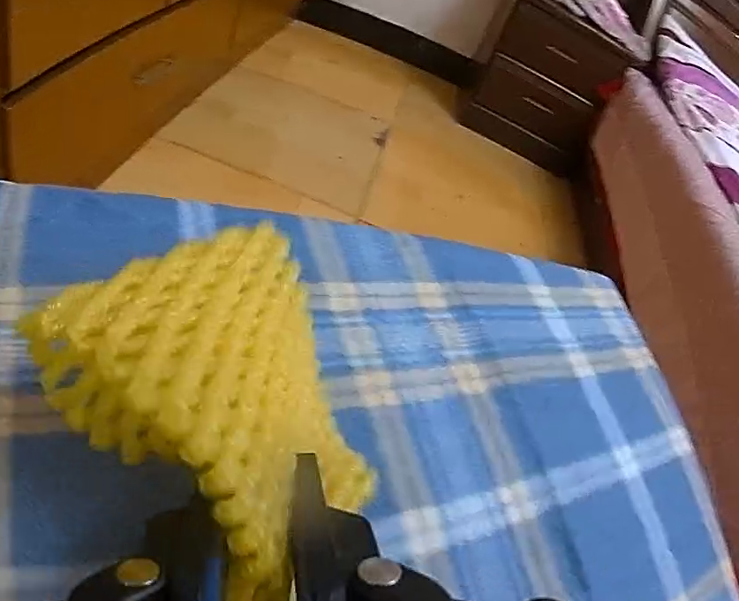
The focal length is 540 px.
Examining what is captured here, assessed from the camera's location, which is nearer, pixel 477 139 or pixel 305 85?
pixel 305 85

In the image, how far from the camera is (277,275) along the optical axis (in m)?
0.139

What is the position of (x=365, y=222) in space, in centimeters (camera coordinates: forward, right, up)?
(117.3, -0.7, 16.9)

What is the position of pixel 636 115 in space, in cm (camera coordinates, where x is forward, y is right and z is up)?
(134.0, 77.1, 51.6)

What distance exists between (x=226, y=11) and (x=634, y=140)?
108.5cm

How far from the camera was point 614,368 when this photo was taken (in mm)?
233

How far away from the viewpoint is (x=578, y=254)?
1.471m

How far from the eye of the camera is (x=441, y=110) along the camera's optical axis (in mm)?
1746

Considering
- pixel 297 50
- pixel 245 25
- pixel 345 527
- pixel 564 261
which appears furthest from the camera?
pixel 297 50

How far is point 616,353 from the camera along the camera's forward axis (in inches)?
9.50

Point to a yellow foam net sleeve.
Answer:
(185, 355)

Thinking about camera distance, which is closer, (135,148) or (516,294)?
(516,294)

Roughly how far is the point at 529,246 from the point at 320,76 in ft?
2.660

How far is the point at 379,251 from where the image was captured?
21.4 centimetres

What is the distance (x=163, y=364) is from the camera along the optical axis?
0.094 metres

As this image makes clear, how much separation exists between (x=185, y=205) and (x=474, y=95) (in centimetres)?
164.1

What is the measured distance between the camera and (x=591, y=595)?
0.492ft
